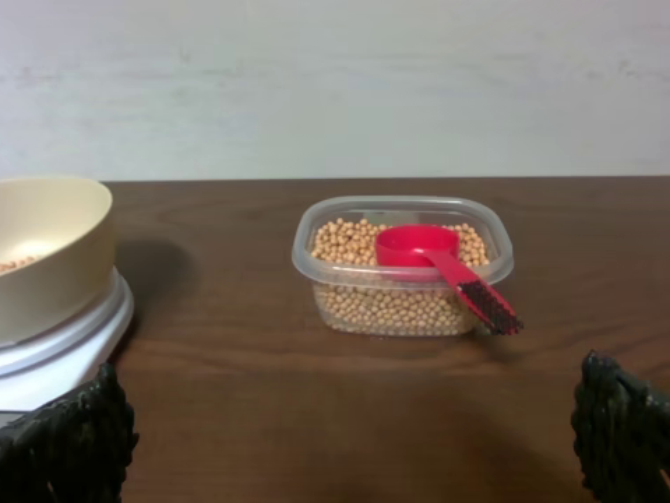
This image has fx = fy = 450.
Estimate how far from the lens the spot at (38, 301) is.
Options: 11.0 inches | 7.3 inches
11.0 inches
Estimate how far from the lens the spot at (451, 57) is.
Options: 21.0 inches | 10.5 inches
21.0 inches
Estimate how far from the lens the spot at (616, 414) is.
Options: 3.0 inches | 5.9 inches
3.0 inches
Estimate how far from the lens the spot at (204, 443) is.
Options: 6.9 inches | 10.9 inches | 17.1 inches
10.9 inches
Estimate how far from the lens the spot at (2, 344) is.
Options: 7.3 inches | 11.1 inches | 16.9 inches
11.1 inches
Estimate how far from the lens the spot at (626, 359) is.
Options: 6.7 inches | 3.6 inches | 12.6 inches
12.6 inches
